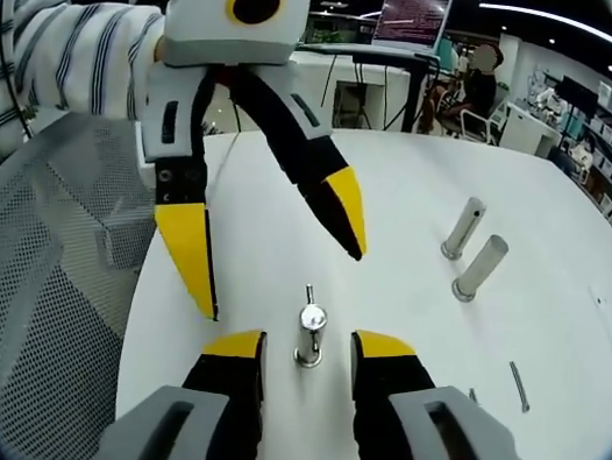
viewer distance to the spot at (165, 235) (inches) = 3
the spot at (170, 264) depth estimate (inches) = 8
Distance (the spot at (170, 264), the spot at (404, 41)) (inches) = 26
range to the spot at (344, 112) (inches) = 85
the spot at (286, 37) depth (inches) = 4
